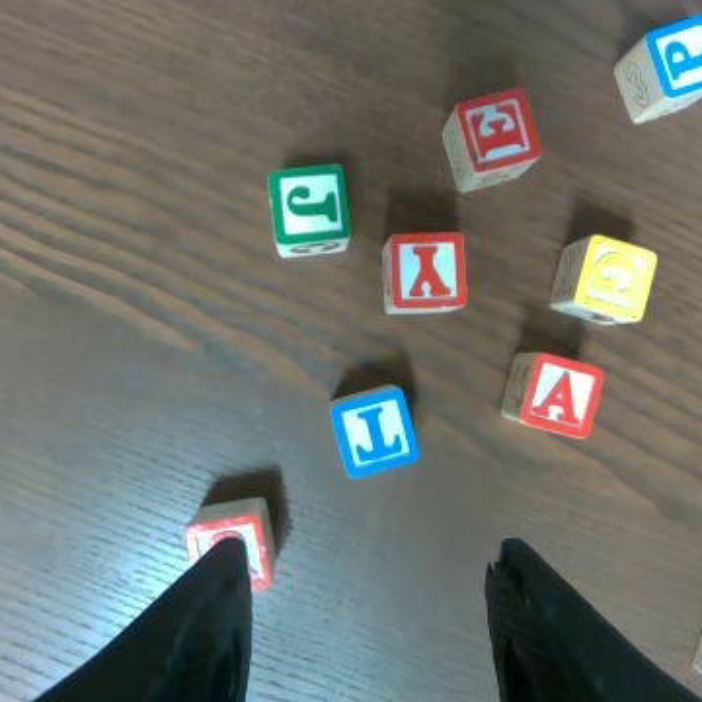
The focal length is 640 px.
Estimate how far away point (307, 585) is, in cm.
28.0
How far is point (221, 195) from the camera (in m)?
0.279
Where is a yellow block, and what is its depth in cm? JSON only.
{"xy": [619, 266], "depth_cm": 26.0}
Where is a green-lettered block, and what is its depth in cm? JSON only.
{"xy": [307, 188], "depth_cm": 25.1}
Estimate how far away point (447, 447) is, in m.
0.286
